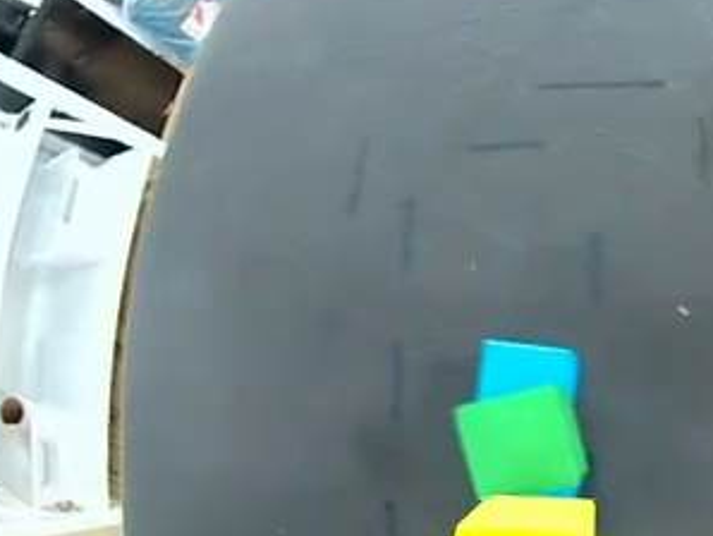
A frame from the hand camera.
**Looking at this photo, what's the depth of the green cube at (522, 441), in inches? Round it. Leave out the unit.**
5

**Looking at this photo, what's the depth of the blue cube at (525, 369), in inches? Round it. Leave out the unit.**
6

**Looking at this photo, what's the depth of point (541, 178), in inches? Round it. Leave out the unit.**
8

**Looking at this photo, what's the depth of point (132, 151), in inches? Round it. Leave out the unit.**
57

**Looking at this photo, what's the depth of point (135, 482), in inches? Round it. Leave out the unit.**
12

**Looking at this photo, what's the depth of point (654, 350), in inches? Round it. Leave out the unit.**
6

